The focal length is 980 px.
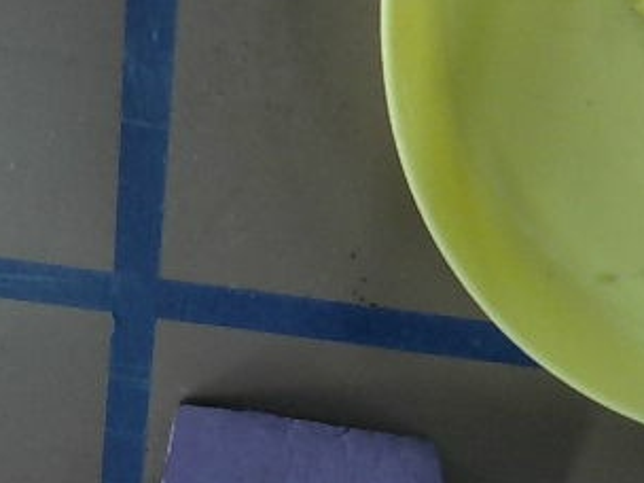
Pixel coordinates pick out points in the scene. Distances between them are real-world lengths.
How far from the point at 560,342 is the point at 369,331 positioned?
0.135 ft

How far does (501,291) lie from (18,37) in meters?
0.108

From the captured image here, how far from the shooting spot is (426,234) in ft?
0.690

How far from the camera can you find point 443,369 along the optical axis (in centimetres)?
22.3

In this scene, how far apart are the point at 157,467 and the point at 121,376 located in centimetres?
2.7

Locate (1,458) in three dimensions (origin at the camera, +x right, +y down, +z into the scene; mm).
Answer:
(-79, 54, 235)

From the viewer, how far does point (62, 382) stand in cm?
22.5

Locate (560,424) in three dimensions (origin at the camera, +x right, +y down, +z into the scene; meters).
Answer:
(0.055, 0.042, 0.229)

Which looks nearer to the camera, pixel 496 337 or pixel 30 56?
pixel 30 56

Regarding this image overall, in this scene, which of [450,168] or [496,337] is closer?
[450,168]

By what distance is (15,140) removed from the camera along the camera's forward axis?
20.2 cm

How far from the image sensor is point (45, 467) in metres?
0.235

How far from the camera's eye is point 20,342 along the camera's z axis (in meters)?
0.221

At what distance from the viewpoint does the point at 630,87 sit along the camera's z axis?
195mm

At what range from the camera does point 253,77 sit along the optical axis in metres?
0.196

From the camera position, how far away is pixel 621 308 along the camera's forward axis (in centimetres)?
21.0

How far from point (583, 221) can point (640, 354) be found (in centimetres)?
3.1

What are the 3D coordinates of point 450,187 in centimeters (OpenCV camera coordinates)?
(2.4, -1.0, 19.2)

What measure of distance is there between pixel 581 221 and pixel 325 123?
0.056m
